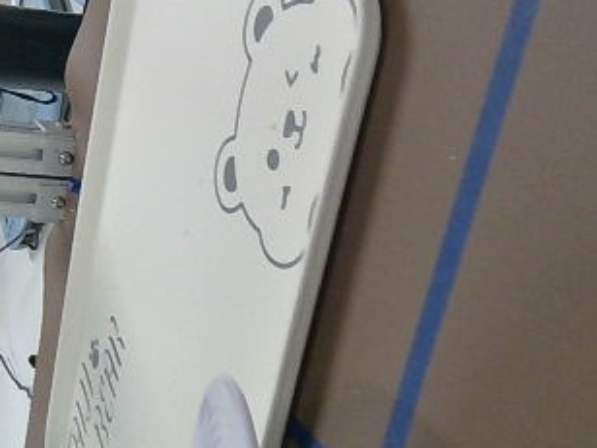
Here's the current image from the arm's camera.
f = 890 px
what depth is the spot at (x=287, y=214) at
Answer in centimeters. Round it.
37 centimeters

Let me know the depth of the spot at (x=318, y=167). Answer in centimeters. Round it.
35 centimeters

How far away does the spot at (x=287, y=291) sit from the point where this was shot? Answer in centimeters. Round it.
37 centimeters

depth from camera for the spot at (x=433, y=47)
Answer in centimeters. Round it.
31 centimeters

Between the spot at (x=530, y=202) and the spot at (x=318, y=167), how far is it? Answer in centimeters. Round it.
10 centimeters

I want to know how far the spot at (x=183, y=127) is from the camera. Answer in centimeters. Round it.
47 centimeters

